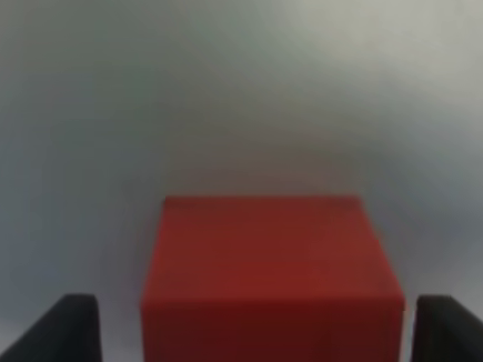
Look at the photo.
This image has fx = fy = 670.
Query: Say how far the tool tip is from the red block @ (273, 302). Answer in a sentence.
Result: The red block @ (273, 302) is located 0.024 meters from the end effector's fingertips.
